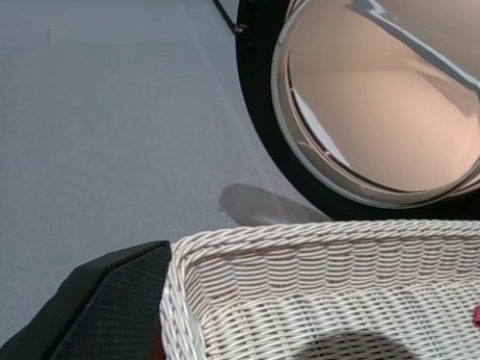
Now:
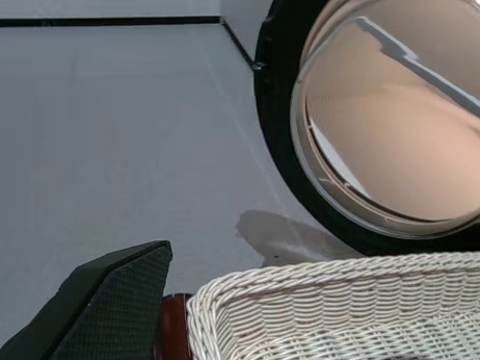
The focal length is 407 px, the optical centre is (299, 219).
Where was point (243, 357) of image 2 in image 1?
[215, 318]
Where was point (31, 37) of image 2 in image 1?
[6, 0]
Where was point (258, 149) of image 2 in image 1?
[242, 123]
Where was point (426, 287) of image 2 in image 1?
[404, 254]
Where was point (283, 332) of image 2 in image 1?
[256, 295]
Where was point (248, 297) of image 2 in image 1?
[220, 256]
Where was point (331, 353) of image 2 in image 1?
[306, 316]
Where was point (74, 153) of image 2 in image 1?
[52, 122]
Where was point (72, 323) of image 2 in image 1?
on the gripper
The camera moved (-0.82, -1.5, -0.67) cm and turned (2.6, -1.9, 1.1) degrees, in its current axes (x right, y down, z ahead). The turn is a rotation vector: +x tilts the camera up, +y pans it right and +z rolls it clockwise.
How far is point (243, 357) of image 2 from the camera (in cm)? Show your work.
Same point in image 1: (215, 318)
Lens distortion: small
Without the rotation = (215, 318) rotated by (-2.6, 1.9, -1.1) degrees = (230, 339)
Shift in y = 339 − 357 = -18 px
Pixels from centre = 339 − 219 = 120 px
Depth = (focal length × move down − pixels from centre × move ahead) / shift = (407 × (-1.5) − 120 × (-0.67)) / (-18) = (-610.5 − (-80.4)) / (-18) = -530.1 / (-18) = 29.5 cm
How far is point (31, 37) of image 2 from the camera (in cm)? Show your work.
Same point in image 1: (6, 0)
Lens distortion: too large to triangulate
Depth by eye ≈ 142.7 cm
